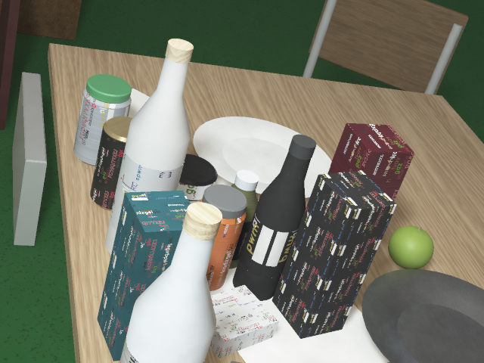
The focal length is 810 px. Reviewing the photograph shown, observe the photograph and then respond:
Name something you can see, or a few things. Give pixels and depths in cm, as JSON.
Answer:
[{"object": "bottle", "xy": [178, 299], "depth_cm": 69.2}]

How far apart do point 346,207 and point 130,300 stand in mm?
265

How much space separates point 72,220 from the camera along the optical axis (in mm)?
1109

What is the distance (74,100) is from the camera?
1.38m

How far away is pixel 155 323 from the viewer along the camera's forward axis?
0.70 metres

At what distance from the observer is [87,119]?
119.0 centimetres

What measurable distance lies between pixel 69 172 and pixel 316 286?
1.414 feet

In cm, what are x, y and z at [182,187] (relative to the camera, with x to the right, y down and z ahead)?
(-8.8, 0.8, 120.2)

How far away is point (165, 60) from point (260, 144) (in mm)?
492

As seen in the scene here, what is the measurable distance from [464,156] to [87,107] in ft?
2.57

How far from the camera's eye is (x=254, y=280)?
1.05 m

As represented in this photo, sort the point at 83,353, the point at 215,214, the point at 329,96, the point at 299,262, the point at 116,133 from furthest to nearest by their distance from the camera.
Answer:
the point at 329,96 → the point at 116,133 → the point at 299,262 → the point at 83,353 → the point at 215,214

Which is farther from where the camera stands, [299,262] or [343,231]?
[299,262]

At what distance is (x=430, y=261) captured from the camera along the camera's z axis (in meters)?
1.25

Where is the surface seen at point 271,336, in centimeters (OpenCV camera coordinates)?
(3.7, 19.4, 101.4)

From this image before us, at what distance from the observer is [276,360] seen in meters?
0.98

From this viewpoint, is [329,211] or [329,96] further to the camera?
[329,96]

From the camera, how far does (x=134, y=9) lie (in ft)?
13.16
